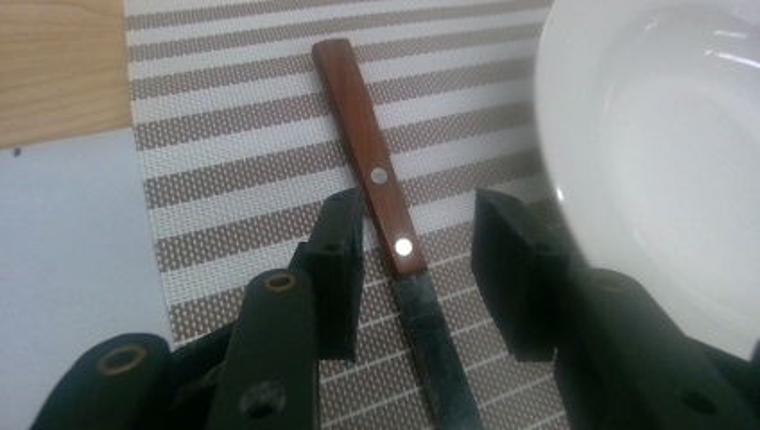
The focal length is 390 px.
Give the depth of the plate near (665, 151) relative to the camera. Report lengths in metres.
0.176

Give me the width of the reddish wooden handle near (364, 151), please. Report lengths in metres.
0.014

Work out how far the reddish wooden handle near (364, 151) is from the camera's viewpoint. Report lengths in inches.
5.7

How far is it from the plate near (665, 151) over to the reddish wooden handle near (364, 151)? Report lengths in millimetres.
140

